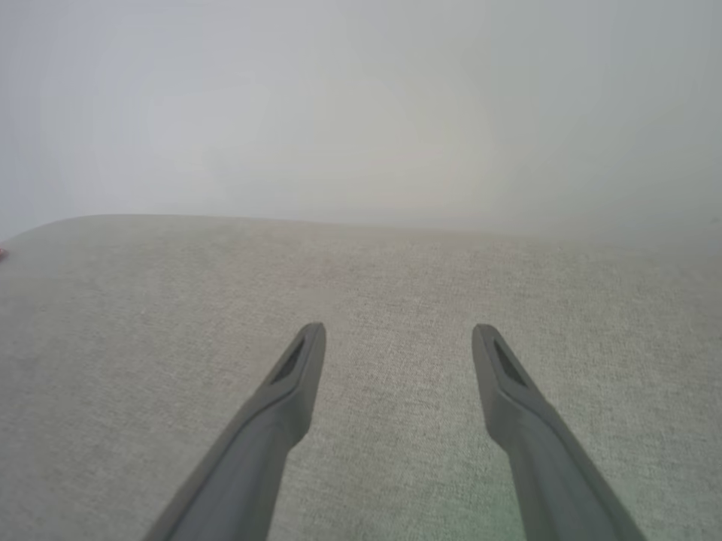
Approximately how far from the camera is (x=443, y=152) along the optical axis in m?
0.444

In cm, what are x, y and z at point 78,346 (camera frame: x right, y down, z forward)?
(-18.1, 4.9, 25.1)

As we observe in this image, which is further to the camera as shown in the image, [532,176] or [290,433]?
[532,176]

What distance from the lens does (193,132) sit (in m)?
0.535

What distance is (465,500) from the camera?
0.437 feet

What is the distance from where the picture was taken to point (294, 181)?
0.526m

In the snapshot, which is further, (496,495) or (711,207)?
(711,207)

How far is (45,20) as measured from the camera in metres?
0.506

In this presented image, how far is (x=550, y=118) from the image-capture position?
1.247ft

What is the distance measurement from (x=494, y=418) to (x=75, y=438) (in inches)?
8.12

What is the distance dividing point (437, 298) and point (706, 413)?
0.464 feet

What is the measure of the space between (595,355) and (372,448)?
120mm

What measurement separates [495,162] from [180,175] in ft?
1.499

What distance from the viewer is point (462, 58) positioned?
37.9 cm

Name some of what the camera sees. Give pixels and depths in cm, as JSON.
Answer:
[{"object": "pale wall", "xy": [395, 112], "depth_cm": 43.7}]

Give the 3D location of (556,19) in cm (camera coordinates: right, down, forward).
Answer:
(18.4, -23.8, 33.0)

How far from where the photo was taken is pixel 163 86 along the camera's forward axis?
20.24 inches

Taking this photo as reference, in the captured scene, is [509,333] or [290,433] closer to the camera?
[290,433]
